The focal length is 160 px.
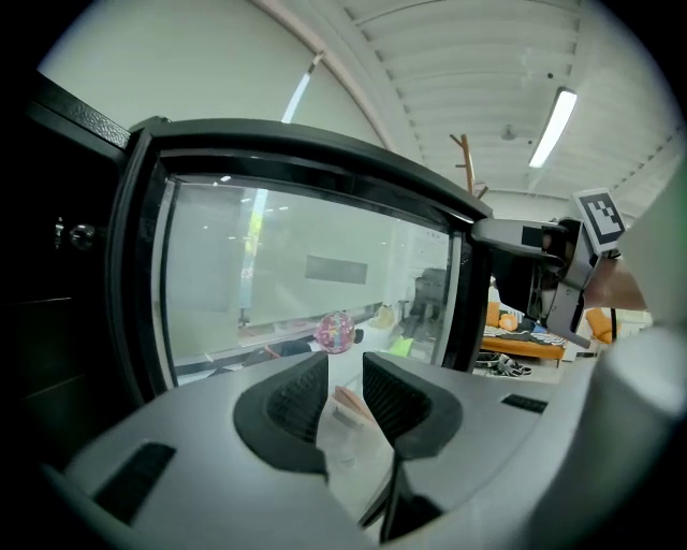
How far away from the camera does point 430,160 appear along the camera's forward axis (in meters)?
2.248

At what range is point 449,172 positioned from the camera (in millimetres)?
2410

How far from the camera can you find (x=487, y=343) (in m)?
1.648

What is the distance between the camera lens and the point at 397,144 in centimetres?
175.2

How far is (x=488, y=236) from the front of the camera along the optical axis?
0.440 feet

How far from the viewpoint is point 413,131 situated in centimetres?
173.6

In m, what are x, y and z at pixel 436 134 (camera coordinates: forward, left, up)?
(1.677, -1.245, 1.882)

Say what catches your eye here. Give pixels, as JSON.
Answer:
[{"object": "glass pane", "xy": [312, 279]}]

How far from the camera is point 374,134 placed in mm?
1482

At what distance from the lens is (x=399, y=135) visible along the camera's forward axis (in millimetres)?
1668
